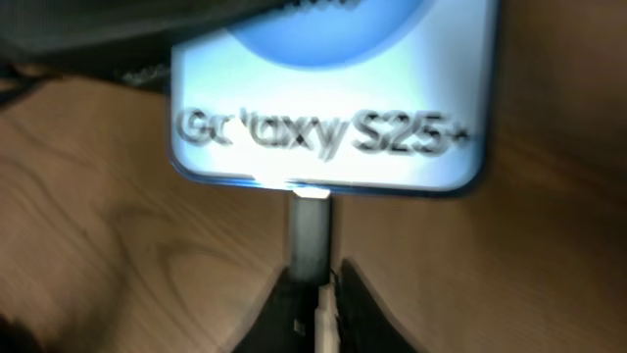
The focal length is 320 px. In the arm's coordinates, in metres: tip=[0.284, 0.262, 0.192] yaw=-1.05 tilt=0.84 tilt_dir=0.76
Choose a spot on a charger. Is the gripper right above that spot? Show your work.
Charger: pixel (311, 230)
Spot straight below the gripper: (369, 298)
Offset right in the picture ≈ 0.006 m, after correcting for the viewing angle (in raw pixels, the point is left of the landing spot)
Offset up in the picture ≈ 0.014 m
Picture right, in the arm's axes = (cos(yaw), sin(yaw)) = (cos(-1.05), sin(-1.05)) = (0.498, -0.867)
Picture up, in the arm's axes = (-sin(yaw), cos(yaw)) = (0.867, 0.498)
Move = offset right × picture right + offset up × picture up = 0.006 × (0.498, -0.867) + 0.014 × (0.867, 0.498) = (0.015, 0.002) m
New position = tip + move = (0.284, 0.262) + (0.015, 0.002) = (0.299, 0.264) m
Length of the move = √(0.015² + 0.002²) = 0.015 m
Lined up (within 0.02 m)? 0.015 < 0.02, so yes
